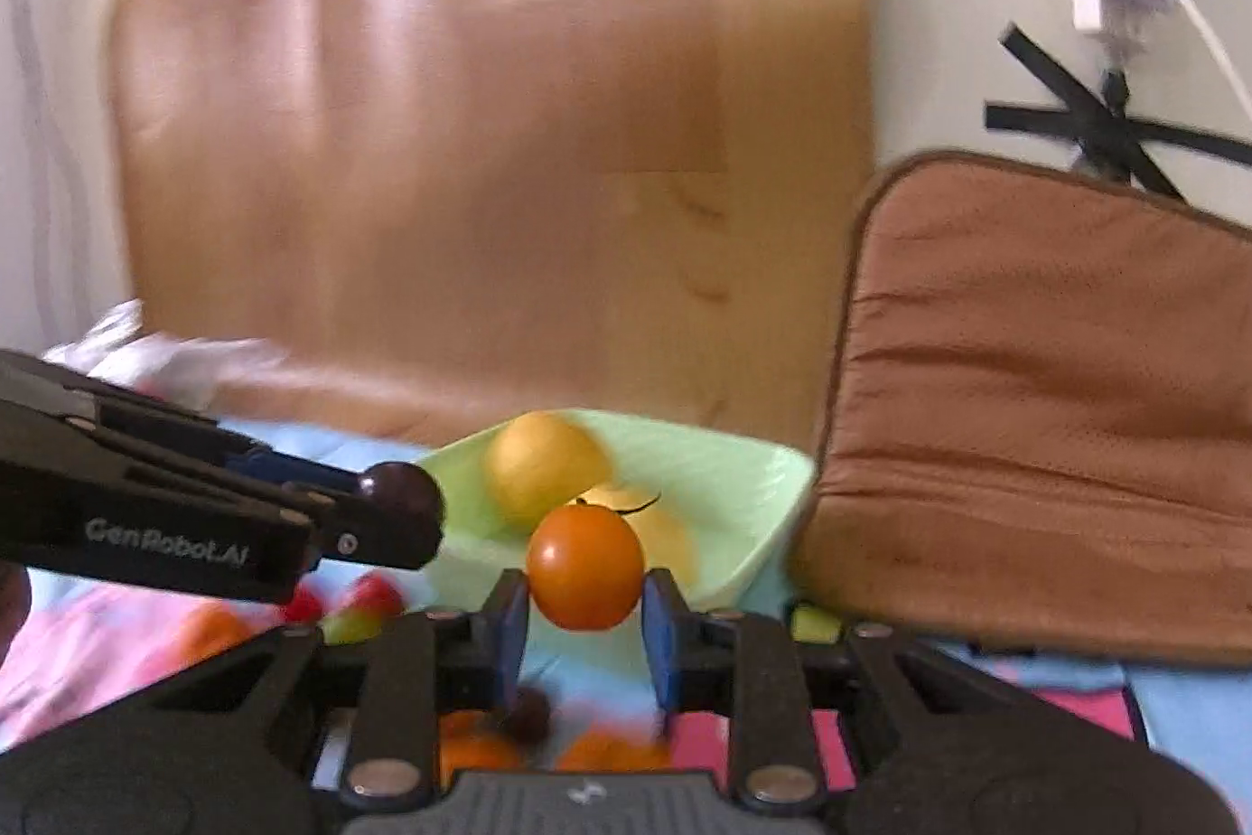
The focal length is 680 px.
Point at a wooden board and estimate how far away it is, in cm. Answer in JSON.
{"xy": [499, 133], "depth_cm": 42.2}
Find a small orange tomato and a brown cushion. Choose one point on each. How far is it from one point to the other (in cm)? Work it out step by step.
Small orange tomato: at (585, 557), depth ≈ 14.0 cm
Brown cushion: at (1072, 373), depth ≈ 33.1 cm
Gap across the image ≈ 30.4 cm
Depth gap = 33.1 - 14.0 = 19.1 cm
Straight-line distance = √(gap across the image² + depth gap²) = √(30.4² + 19.1²) = 35.9 cm
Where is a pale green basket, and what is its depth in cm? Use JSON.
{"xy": [735, 492], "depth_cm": 35.4}
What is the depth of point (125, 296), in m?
0.665
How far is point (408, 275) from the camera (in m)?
0.500
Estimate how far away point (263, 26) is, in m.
0.461
